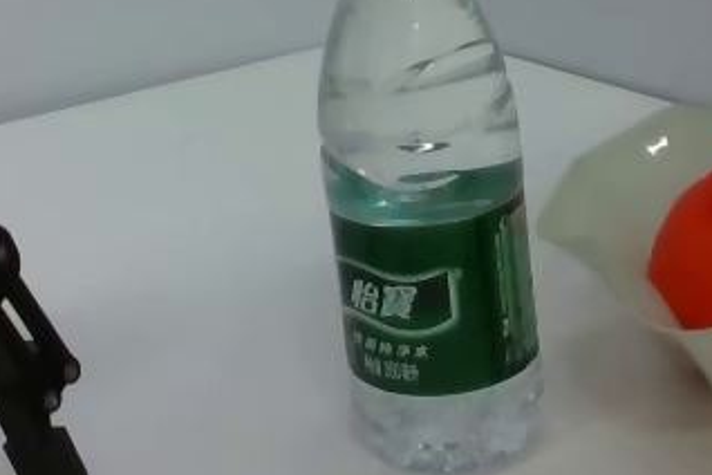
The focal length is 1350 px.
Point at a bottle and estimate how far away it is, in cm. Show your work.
Position in the image: (428, 216)
Edges: (324, 181), (522, 163)
Apparent span = sqrt((522 - 324)^2 + (181 - 163)^2) = 199 px
True span ≈ 5.9 cm
Distance = focal length * true span / apparent span = 1350 * 5.9 / 199 = 40.0 cm
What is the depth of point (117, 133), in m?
0.804
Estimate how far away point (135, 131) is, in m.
0.805
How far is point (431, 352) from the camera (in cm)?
39.8
